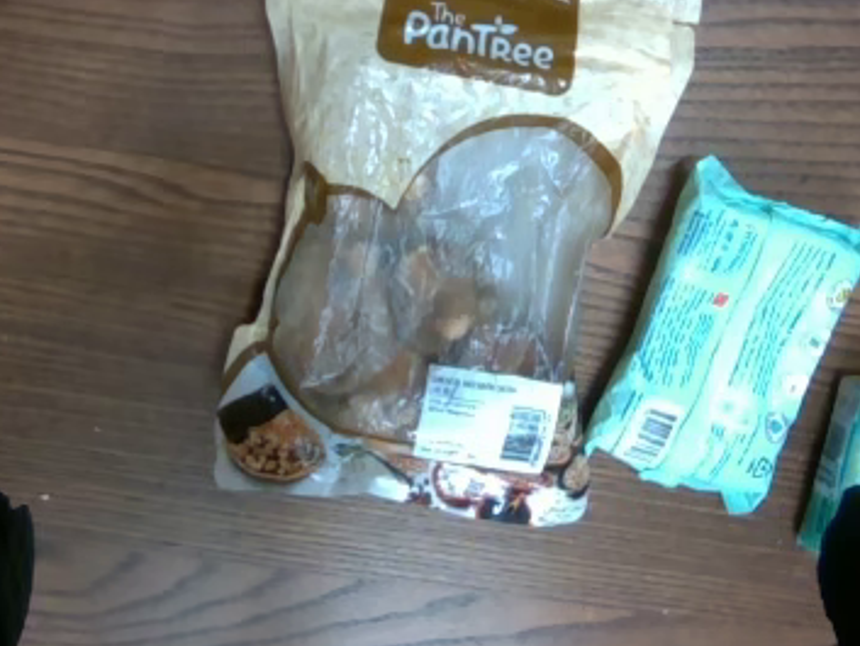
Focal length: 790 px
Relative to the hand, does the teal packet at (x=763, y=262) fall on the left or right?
Right

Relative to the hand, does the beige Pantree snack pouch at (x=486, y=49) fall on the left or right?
Right

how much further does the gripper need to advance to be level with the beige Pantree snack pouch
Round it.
Around 8 in

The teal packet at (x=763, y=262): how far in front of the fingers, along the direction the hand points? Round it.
Around 7 in

